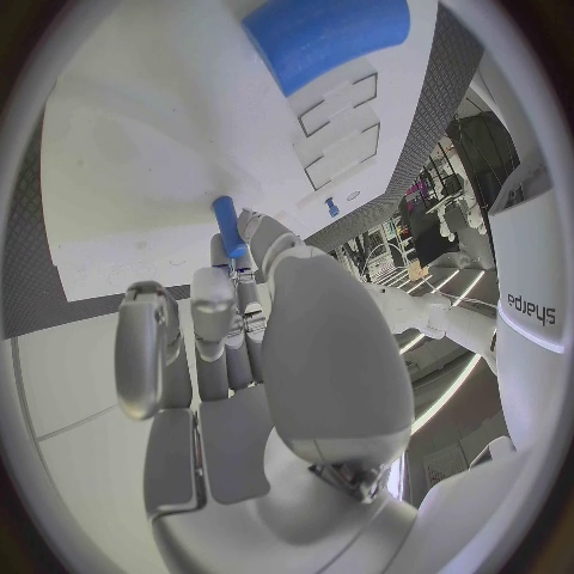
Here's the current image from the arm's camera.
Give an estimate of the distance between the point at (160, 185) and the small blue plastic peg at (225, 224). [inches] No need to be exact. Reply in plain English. The point at (160, 185) and the small blue plastic peg at (225, 224) are 2 in apart.
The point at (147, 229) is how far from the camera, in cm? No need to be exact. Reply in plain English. From the viewpoint of this photo, the point at (147, 229) is 11 cm away.
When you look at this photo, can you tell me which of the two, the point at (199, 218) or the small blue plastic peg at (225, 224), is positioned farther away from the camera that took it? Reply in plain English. Seen from the camera, of the point at (199, 218) and the small blue plastic peg at (225, 224) the further one is the point at (199, 218).
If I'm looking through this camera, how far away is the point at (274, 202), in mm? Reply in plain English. From the lens, the point at (274, 202) is about 171 mm away.
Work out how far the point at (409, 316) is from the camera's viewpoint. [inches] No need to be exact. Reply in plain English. The distance from the camera to the point at (409, 316) is 15 in.
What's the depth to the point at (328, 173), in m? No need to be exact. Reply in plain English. The range from the camera to the point at (328, 173) is 0.13 m.
